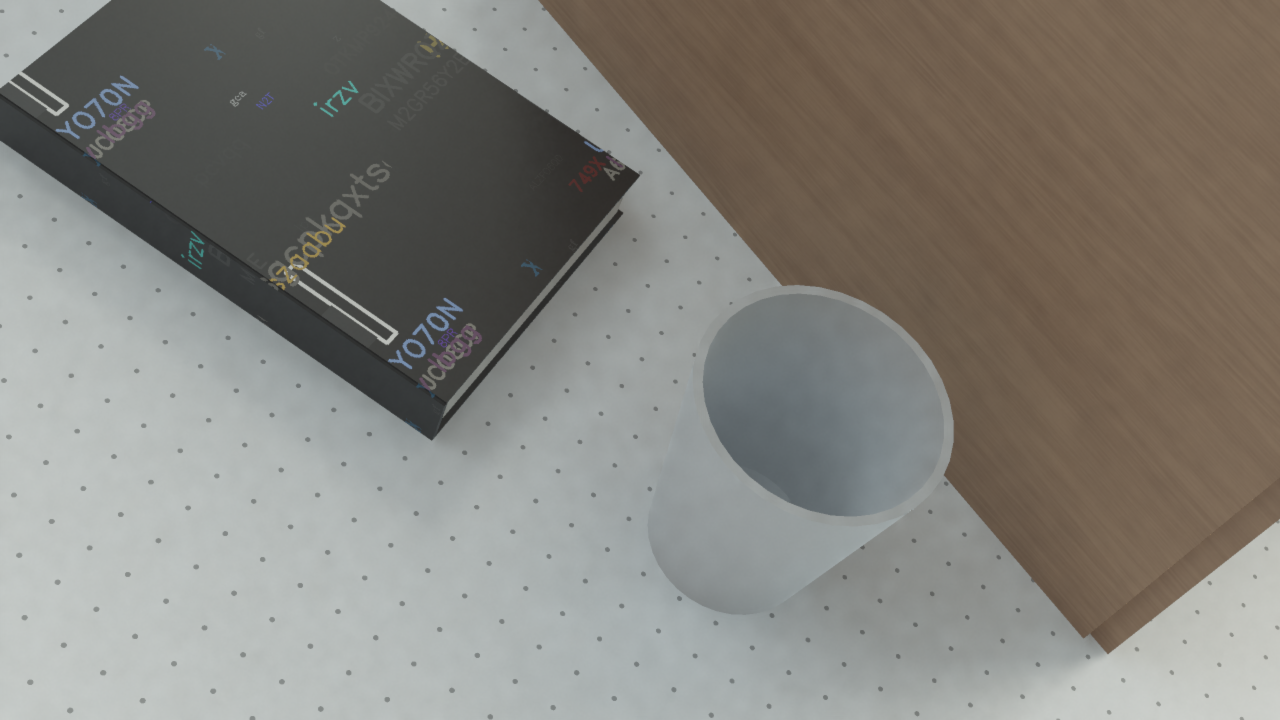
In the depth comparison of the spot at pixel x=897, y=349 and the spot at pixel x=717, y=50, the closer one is the spot at pixel x=897, y=349.
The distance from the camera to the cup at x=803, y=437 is 57.4 centimetres.
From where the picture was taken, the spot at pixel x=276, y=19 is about 61.3 centimetres away.
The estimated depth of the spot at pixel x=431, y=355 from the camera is 56.0 centimetres.
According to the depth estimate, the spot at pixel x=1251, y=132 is 46.0 centimetres from the camera.
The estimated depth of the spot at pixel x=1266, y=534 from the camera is 64.3 centimetres.
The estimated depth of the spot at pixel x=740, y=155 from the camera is 62.8 centimetres.
